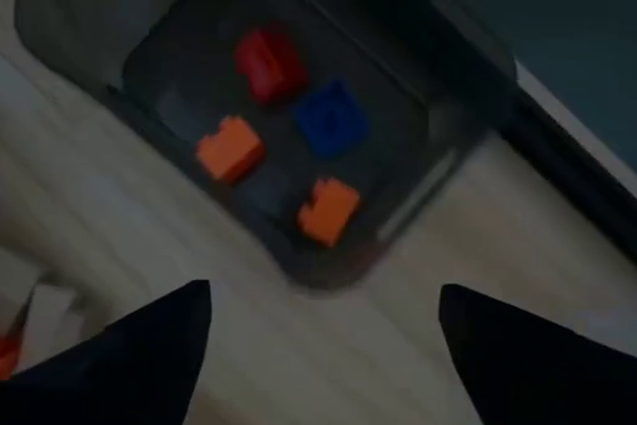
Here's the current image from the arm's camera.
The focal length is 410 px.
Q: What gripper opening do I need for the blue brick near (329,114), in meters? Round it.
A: Just about 0.03 m.
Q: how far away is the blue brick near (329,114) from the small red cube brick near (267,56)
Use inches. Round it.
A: roughly 2 in
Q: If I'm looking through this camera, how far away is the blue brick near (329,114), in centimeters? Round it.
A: It's 23 cm away.
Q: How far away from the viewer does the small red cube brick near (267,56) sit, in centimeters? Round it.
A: I'd estimate 22 cm.
